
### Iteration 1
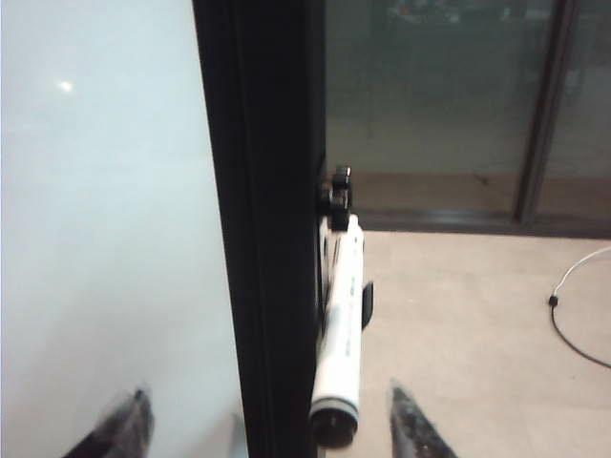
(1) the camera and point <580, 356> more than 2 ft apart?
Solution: yep
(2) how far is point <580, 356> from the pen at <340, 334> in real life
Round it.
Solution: 5 ft
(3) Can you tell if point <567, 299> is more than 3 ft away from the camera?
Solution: yep
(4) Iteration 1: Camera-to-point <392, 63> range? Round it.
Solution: 6 ft
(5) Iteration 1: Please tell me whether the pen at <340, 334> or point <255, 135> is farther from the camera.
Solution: the pen at <340, 334>

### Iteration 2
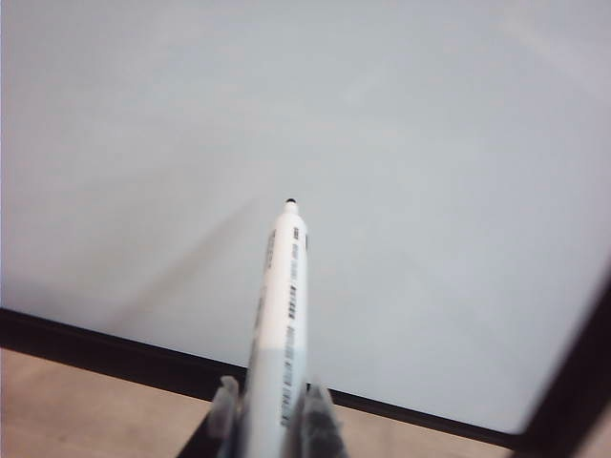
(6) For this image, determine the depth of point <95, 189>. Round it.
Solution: 1 ft
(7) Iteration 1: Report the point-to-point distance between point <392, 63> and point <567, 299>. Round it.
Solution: 4 ft

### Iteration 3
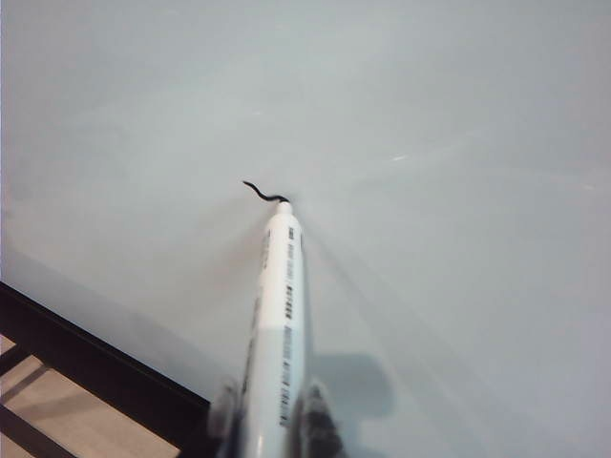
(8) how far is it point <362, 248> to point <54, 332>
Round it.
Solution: 1 ft
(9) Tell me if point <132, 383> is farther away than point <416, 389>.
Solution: yep
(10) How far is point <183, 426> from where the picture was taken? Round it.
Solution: 1 ft
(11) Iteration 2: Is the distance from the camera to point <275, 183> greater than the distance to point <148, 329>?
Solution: nope

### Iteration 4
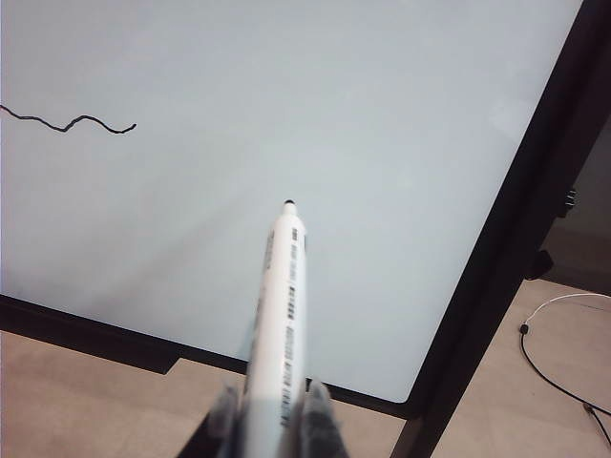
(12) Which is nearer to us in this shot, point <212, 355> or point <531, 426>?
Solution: point <212, 355>
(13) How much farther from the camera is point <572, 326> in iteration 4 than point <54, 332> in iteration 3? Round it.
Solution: 5 ft
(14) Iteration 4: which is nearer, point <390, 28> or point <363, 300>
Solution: point <390, 28>
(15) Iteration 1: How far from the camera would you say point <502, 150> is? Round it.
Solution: 6 ft
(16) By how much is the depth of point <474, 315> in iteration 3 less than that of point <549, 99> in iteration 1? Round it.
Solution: 5 ft
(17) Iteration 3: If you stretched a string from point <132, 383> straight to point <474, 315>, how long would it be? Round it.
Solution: 1 ft
